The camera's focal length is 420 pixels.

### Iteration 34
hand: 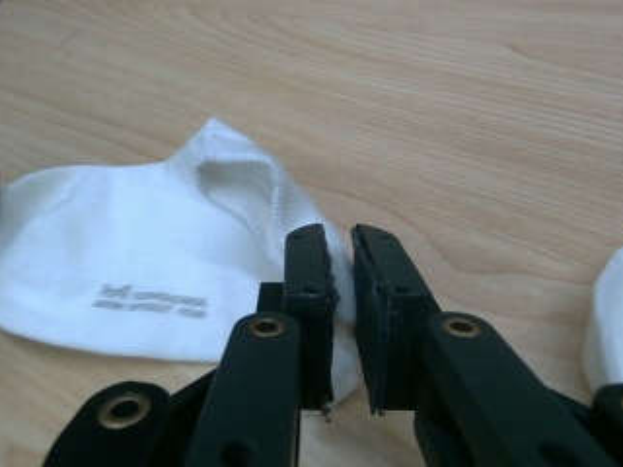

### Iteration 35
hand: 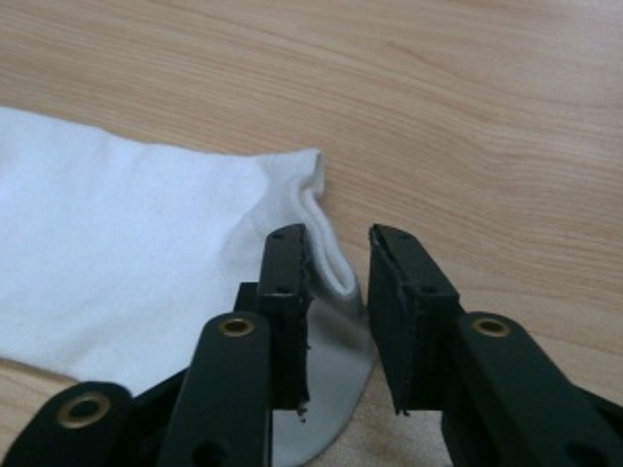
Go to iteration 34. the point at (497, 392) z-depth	0.056 metres
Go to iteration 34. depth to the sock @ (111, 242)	0.164 metres
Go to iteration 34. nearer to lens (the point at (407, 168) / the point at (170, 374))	the point at (170, 374)
